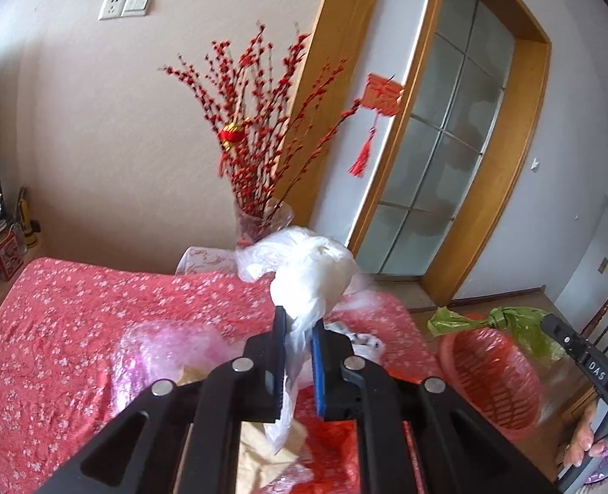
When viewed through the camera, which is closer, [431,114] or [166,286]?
[166,286]

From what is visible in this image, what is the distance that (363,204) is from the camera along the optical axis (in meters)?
1.00

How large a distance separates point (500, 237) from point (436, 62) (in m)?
1.22

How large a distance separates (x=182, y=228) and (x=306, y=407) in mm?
789

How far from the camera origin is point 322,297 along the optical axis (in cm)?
11.7

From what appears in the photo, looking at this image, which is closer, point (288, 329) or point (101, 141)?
point (288, 329)

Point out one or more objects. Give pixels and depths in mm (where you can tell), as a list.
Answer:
- white plastic bag [313, 271]: 125 mm
- green bag [509, 319]: 225 mm
- red floral tablecloth [64, 333]
- red bin [492, 377]: 444 mm

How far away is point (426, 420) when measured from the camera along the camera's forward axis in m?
0.05

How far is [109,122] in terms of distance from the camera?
0.58 m

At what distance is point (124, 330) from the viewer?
0.26 meters

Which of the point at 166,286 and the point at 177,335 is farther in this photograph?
the point at 166,286

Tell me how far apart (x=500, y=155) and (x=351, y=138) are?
45.93 inches

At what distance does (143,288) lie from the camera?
1.082ft

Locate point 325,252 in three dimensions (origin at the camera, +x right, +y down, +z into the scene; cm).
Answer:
(1.1, 0.3, 13.6)

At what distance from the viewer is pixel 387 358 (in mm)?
352

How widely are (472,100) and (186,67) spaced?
4.970 ft

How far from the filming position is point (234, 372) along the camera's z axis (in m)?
0.07

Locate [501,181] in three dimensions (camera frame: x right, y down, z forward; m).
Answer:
(1.226, -0.405, 1.246)
